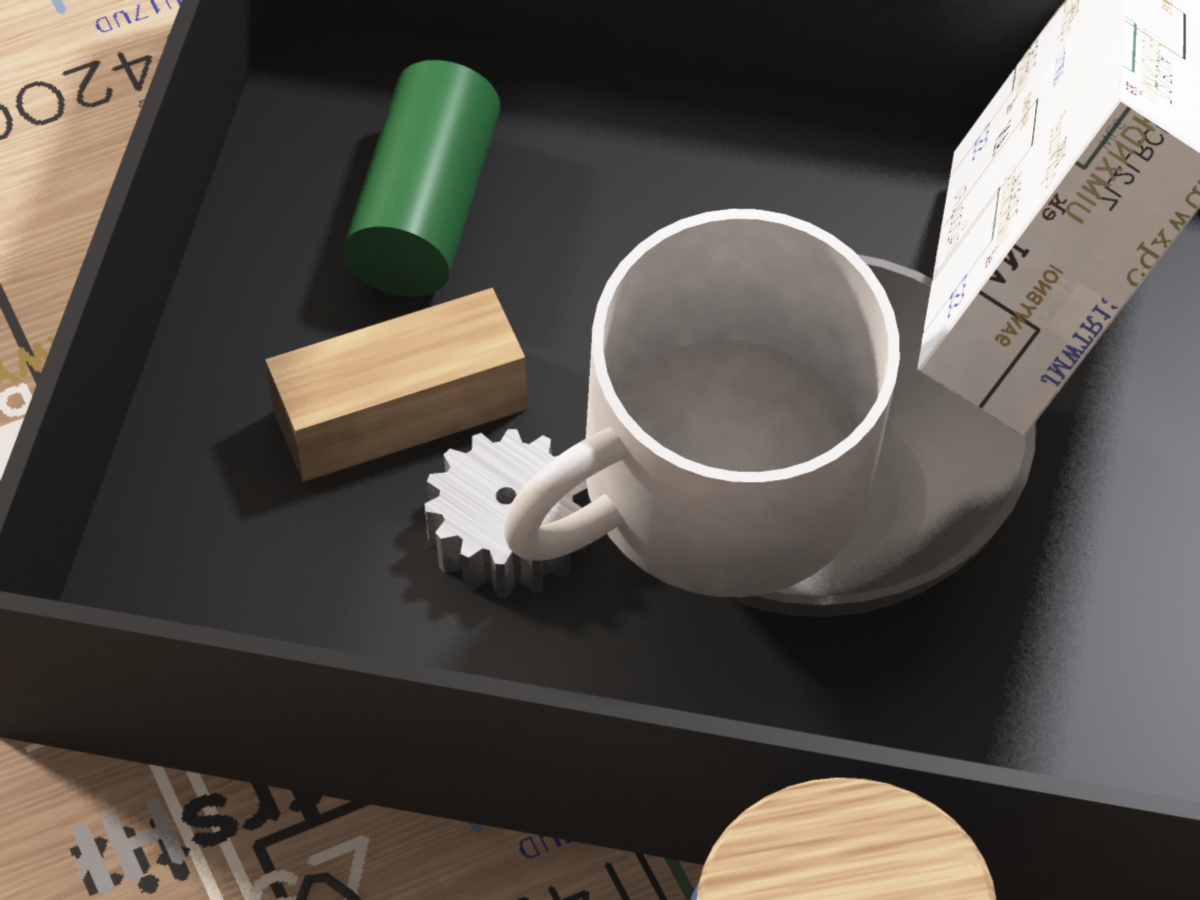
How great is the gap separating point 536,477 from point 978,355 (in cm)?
13.1

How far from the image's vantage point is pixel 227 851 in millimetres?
1104

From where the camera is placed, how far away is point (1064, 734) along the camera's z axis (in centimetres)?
111.8

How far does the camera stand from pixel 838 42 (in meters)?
1.240

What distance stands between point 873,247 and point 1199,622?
174mm

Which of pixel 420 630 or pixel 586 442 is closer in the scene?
pixel 586 442

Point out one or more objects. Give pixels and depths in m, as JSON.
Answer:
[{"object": "gear", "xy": [483, 507], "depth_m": 1.147}, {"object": "cylinder", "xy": [422, 179], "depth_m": 1.202}]

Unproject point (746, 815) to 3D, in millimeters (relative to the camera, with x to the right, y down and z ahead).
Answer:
(38, 94, 968)

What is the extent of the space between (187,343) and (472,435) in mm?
100

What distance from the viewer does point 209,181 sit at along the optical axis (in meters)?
1.247

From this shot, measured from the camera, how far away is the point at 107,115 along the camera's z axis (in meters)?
1.270

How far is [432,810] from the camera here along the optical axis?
110.7 centimetres

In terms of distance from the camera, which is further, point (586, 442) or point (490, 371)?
point (490, 371)

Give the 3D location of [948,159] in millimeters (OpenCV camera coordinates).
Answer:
(116, -96, 1247)

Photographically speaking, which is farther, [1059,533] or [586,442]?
[1059,533]

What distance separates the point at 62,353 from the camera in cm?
111.8

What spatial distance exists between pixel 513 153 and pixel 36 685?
266mm

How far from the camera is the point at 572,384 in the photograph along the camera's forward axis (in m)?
1.196
